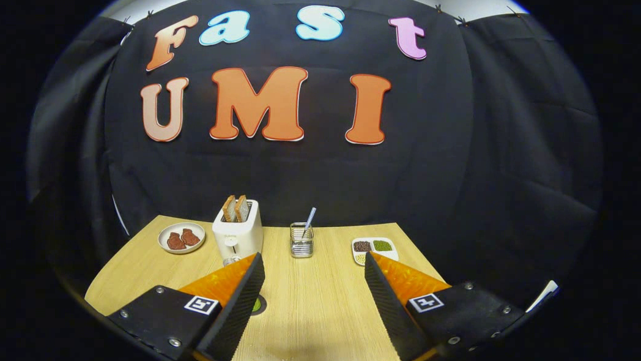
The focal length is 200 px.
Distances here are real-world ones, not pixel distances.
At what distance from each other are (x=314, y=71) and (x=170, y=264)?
0.915 m

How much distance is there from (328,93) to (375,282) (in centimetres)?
68.4

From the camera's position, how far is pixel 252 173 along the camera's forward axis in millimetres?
719

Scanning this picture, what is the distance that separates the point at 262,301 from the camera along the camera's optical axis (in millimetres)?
403

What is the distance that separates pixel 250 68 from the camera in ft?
1.942

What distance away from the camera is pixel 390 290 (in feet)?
0.295

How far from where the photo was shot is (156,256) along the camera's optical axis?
19.11 inches

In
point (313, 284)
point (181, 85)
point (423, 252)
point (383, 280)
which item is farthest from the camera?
point (423, 252)

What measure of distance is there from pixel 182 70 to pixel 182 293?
0.919 metres

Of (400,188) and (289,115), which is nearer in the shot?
(289,115)

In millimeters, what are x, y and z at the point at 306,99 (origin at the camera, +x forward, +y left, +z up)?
(645, 49, 323)

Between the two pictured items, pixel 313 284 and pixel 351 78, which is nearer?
pixel 313 284

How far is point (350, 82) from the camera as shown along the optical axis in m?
0.641

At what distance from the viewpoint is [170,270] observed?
44.3 cm

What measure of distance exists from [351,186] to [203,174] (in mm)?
599

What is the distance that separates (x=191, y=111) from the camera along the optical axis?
626mm

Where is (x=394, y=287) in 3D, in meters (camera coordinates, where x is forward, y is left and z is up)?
(0.093, -0.042, -0.069)
